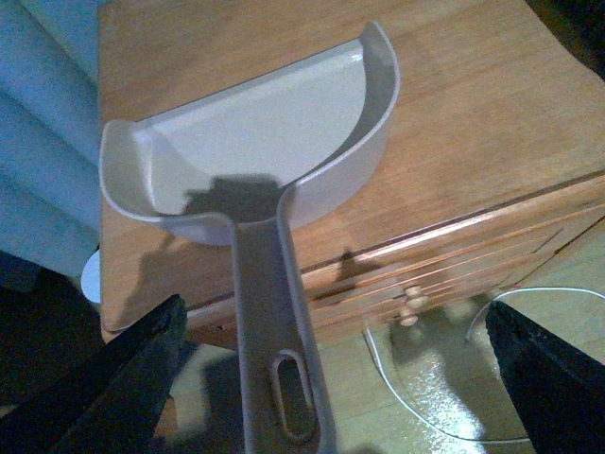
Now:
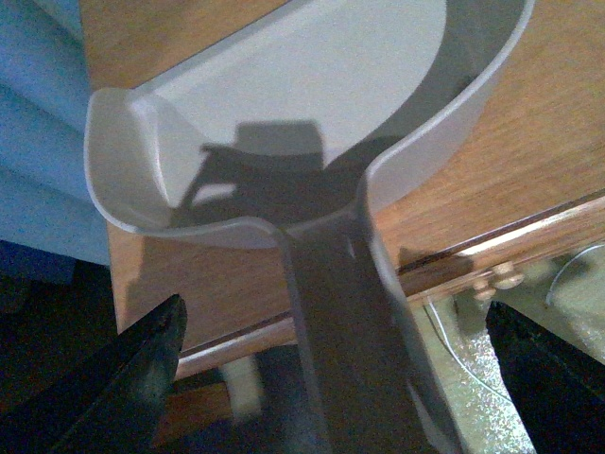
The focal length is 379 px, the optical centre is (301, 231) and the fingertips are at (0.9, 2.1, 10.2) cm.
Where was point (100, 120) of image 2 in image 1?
[111, 141]
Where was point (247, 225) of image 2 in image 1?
[211, 217]
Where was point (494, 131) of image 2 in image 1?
[385, 180]
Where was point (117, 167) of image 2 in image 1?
[121, 175]
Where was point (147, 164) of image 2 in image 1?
[142, 176]
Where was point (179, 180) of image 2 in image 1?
[164, 191]
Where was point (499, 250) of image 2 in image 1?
[384, 256]
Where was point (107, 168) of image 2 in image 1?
[114, 174]
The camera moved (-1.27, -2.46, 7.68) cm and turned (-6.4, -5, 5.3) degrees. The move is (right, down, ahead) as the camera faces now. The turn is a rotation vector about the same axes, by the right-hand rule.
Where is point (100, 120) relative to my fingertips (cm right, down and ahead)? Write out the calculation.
Match in image 1: (111, 141)
Lens distortion: small
With the camera's turn undone = (111, 141) rotated by (6.4, 5, -5.3) degrees = (137, 116)
Shift in x = 137 − 100 = 37 px
Pixels from centre = 137 − 301 = -164 px
Depth = (focal length × move right − pixels from centre × move ahead) ÷ shift = (379 × (-1.27) − (-164) × 7.68) ÷ 37 = (-481.33 − (-1259.52)) ÷ 37 = 778.19 ÷ 37 = 21.0 cm
Right of the camera ≈ -11.2 cm
Down from the camera ≈ -6.3 cm
Offset = (right, down, depth) − fingertips = (-11.2, -6.3, 21.0) − (0.9, 2.1, 10.2) = (-12.1, -8.4, 10.8) cm
Between the fingers? no
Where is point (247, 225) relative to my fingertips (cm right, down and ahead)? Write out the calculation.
Match in image 1: (211, 217)
Lens distortion: small
With the camera's turn undone = (211, 217) rotated by (6.4, 5, -5.3) degrees = (242, 182)
Shift in y = 182 − 225 = -43 px
Pixels from centre = 182 − 231 = -49 px
Depth = (focal length × move down − pixels from centre × move ahead) ÷ shift = (379 × (-2.46) − (-49) × 7.68) ÷ (-43) = (-932.34 − (-376.32)) ÷ (-43) = -556.02 ÷ (-43) = 12.9 cm
Right of the camera = (x − centre x) × depth ÷ focal length = (247 − 301) × 12.9 ÷ 379 = -1.8 cm
Down from the camera = (y − centre y) × depth ÷ focal length = (225 − 231) × 12.9 ÷ 379 = -0.2 cm
Offset = (right, down, depth) − fingertips = (-1.8, -0.2, 12.9) − (0.9, 2.1, 10.2) = (-2.7, -2.3, 2.7) cm
Between the fingers? no
